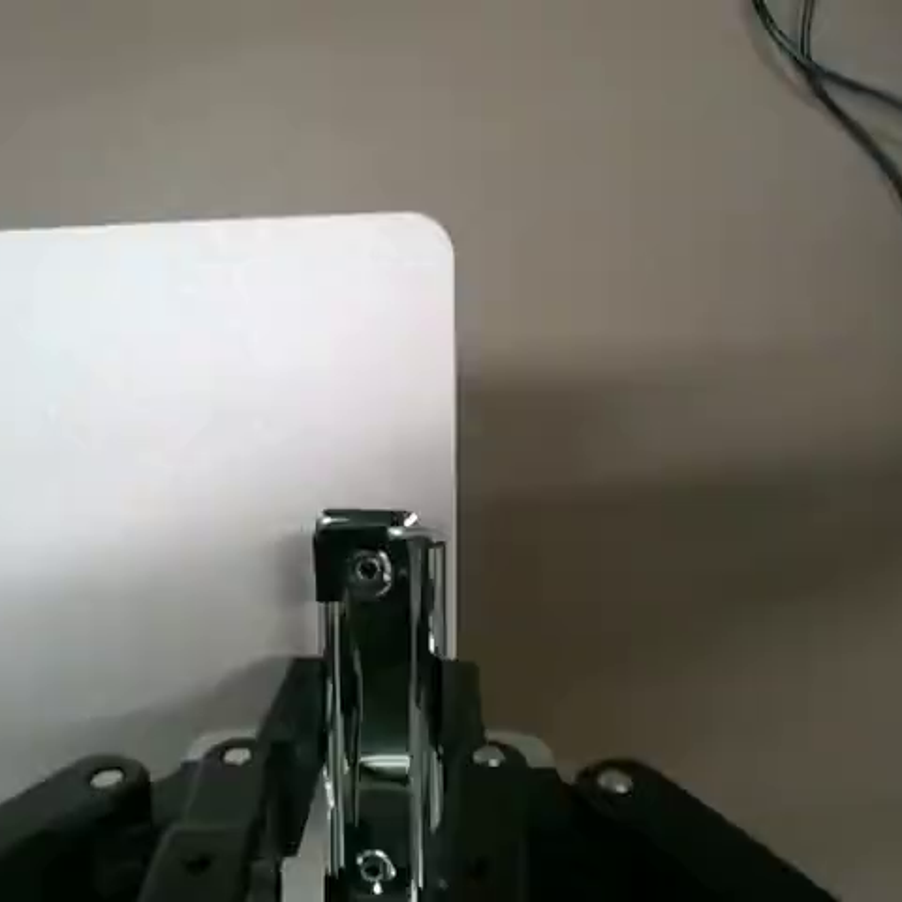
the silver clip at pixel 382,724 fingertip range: 13 mm.
